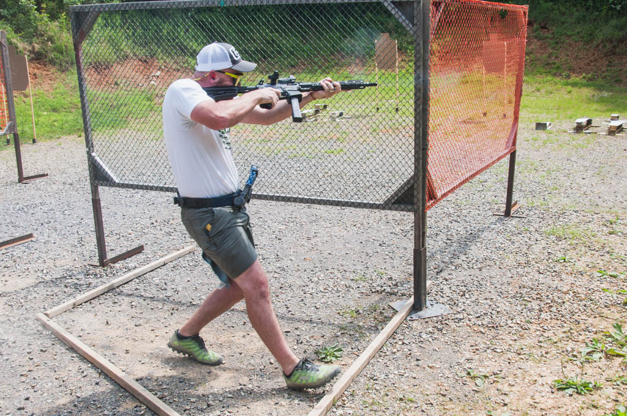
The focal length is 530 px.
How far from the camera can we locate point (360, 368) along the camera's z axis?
3180 mm

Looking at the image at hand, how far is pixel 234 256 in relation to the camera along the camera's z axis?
2.84m

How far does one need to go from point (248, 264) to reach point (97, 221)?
2.61 meters

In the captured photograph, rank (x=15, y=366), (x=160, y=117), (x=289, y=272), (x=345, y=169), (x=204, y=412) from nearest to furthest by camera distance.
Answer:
(x=204, y=412)
(x=15, y=366)
(x=289, y=272)
(x=345, y=169)
(x=160, y=117)

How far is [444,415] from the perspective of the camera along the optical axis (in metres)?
2.78

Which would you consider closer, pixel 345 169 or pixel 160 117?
pixel 345 169

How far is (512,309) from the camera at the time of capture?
12.9 ft

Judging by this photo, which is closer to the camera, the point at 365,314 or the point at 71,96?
the point at 365,314

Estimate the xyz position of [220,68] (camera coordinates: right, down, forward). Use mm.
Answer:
(-507, -764, 2887)

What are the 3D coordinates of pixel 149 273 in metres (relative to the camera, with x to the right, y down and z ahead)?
(-1.50, 0.60, 4.84)

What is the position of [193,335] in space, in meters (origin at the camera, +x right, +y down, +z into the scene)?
(-0.76, 0.80, 3.32)

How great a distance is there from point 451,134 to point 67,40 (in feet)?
58.1

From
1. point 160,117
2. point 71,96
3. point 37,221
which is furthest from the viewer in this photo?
point 71,96

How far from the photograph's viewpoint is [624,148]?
975cm

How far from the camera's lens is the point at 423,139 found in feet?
11.6

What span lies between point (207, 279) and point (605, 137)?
9.42 metres

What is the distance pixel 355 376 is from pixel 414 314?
3.00 ft

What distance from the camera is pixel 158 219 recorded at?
21.1ft

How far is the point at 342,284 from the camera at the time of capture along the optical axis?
177 inches

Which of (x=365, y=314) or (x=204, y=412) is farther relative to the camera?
(x=365, y=314)

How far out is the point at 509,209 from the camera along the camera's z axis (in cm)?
614

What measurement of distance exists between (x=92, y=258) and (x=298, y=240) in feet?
6.80

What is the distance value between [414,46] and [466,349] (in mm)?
1979
